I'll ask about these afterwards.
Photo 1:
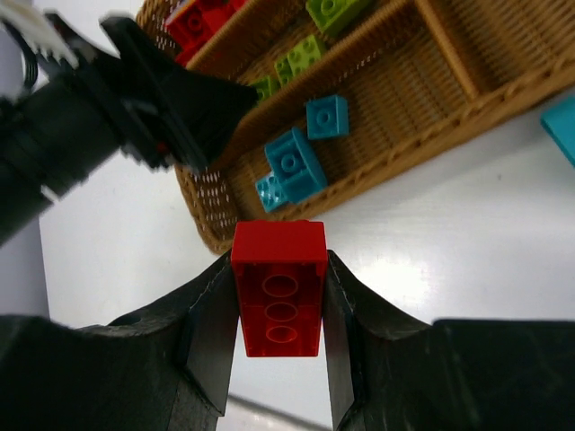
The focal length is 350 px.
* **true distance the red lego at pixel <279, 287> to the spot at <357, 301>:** 4.5 centimetres
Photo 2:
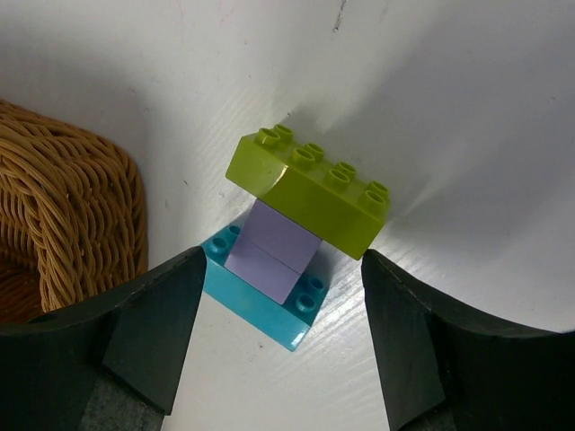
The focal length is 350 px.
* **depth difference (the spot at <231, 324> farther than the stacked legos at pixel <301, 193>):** 7.6 centimetres
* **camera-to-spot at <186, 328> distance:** 12.8 centimetres
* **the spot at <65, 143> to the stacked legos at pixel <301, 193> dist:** 12.0 centimetres
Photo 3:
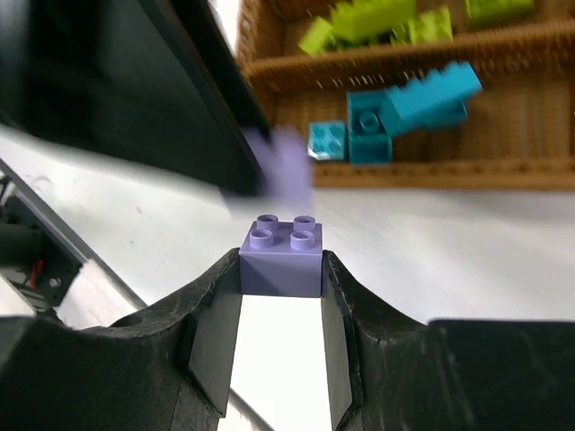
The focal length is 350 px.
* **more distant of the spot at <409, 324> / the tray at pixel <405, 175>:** the tray at pixel <405, 175>
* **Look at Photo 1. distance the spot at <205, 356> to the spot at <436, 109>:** 26.1 centimetres
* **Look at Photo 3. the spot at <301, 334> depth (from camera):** 33.4 centimetres
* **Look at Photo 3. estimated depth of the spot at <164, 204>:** 42.1 centimetres
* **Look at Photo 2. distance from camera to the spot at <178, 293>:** 11.9 centimetres
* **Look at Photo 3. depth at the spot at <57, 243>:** 47.8 centimetres
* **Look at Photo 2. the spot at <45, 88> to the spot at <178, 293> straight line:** 16.1 centimetres
